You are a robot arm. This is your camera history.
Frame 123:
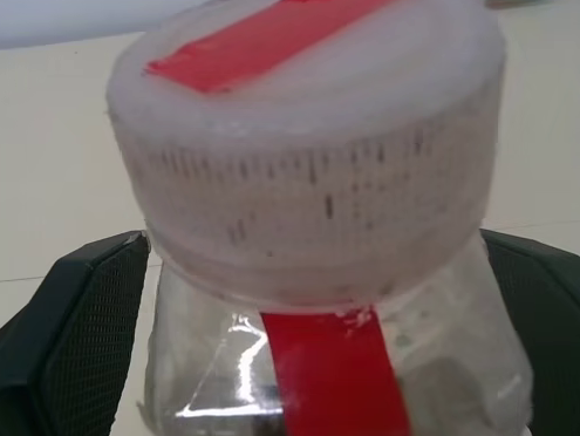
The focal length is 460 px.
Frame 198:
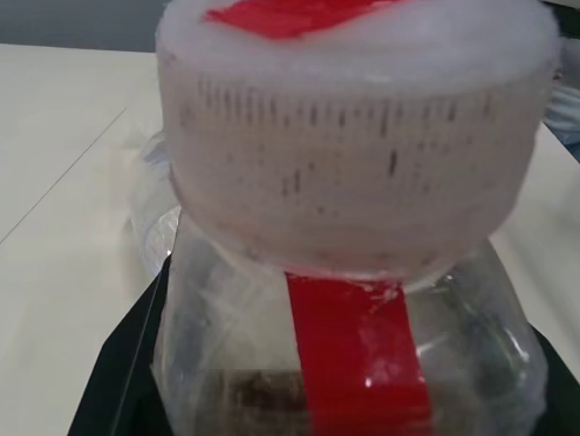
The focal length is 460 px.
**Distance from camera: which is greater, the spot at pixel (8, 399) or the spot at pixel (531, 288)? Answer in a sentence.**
From the camera's viewpoint, the farther of the spot at pixel (8, 399) and the spot at pixel (531, 288) is the spot at pixel (531, 288).

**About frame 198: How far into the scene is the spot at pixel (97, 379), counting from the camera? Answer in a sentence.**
Relative to the camera, the spot at pixel (97, 379) sits at a depth of 6.4 cm.

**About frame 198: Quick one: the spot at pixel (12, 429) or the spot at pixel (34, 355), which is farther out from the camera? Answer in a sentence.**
Between the spot at pixel (34, 355) and the spot at pixel (12, 429), the greater distance from the camera belongs to the spot at pixel (34, 355).

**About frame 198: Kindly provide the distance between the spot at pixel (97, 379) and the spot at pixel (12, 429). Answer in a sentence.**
The Euclidean distance from the spot at pixel (97, 379) to the spot at pixel (12, 429) measures 15.2 cm.

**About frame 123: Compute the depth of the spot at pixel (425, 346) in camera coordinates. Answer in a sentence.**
The estimated depth of the spot at pixel (425, 346) from the camera is 8.6 cm.

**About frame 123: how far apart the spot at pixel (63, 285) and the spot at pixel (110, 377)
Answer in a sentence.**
A straight line from the spot at pixel (63, 285) to the spot at pixel (110, 377) would be 1.8 cm long.

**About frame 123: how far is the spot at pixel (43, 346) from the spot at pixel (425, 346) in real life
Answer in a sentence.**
The spot at pixel (43, 346) lies at a distance from the spot at pixel (425, 346) of about 6.3 cm.

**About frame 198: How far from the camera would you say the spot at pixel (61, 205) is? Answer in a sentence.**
Relative to the camera, the spot at pixel (61, 205) sits at a depth of 29.7 cm.

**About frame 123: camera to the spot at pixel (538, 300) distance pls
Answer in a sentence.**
The distance between the lens and the spot at pixel (538, 300) is 7.7 cm.

